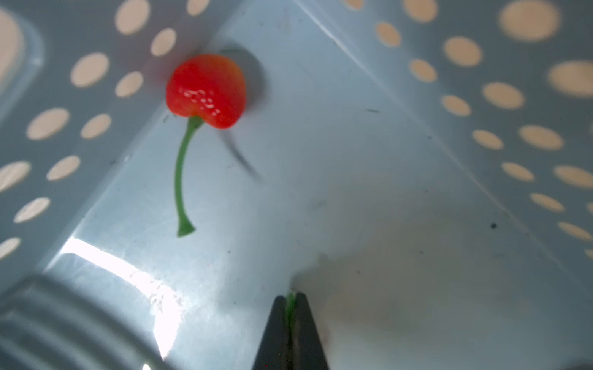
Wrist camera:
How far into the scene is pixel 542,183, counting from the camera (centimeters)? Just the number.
8.8
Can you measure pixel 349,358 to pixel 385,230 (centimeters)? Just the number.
5.4
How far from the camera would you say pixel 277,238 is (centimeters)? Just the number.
10.3
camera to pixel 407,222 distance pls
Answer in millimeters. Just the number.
109
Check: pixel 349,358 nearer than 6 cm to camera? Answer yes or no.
No.
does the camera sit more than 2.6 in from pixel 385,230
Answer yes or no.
Yes.
